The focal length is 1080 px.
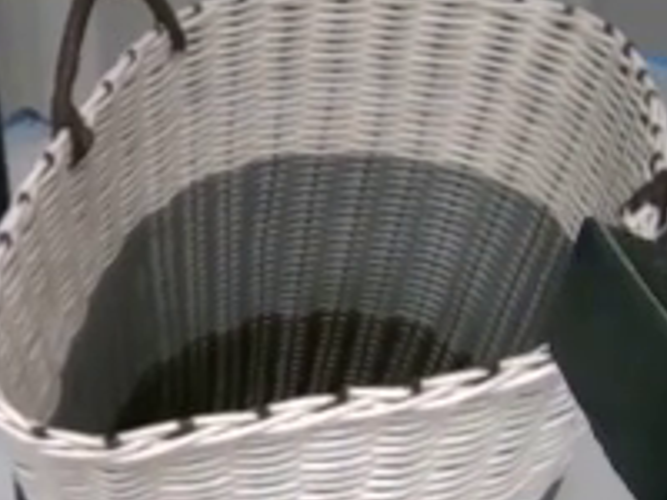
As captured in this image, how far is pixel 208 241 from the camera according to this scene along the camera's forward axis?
0.861 meters

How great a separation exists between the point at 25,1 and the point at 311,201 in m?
0.647

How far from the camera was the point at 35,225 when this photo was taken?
58.3 cm

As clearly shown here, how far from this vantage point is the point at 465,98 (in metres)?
0.875

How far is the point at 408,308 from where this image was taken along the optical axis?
3.183 ft

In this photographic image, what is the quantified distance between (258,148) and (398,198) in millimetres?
133

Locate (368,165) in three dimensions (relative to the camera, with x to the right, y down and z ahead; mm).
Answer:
(25, -68, 900)

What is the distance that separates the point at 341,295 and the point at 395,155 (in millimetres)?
139

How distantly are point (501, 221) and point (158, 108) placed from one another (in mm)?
312

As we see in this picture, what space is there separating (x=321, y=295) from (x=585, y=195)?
9.42 inches

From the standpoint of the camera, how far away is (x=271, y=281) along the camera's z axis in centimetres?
93.4

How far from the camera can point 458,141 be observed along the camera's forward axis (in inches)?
35.17

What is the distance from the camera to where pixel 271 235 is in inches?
35.64

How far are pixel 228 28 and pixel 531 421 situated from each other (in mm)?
364

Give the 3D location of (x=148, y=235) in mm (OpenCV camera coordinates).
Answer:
(-135, -11, 785)

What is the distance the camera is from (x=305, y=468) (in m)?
0.500

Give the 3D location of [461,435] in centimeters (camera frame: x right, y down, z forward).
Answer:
(5.6, 8.5, 51.7)

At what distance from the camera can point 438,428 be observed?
0.508 metres
